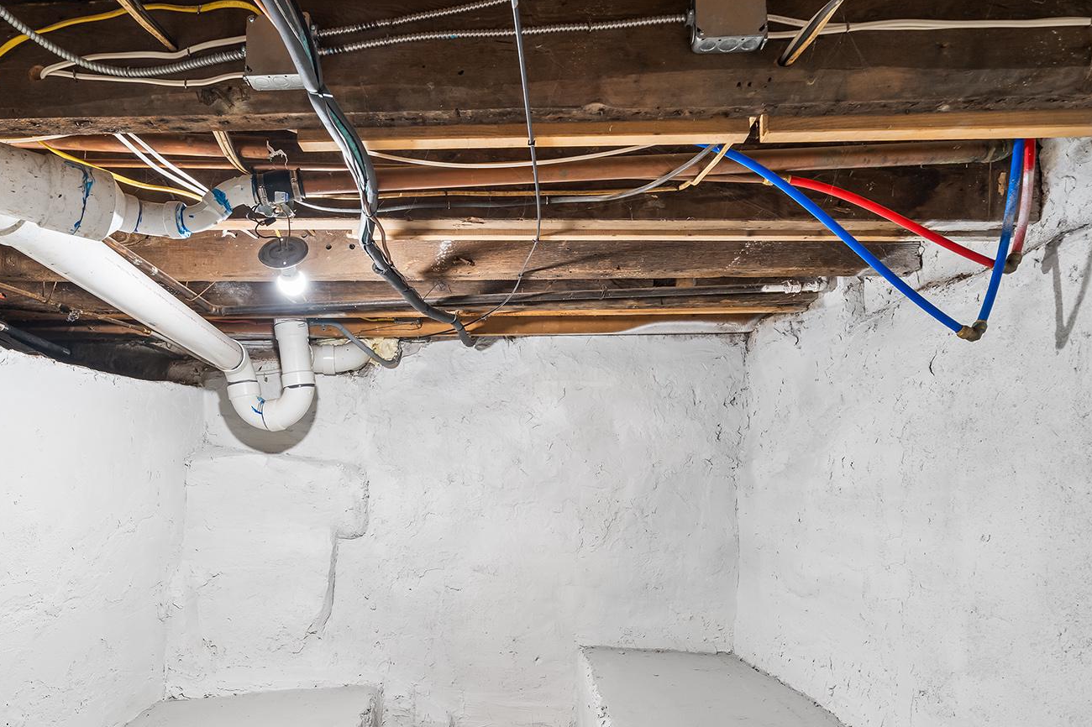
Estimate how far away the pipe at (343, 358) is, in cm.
274.0
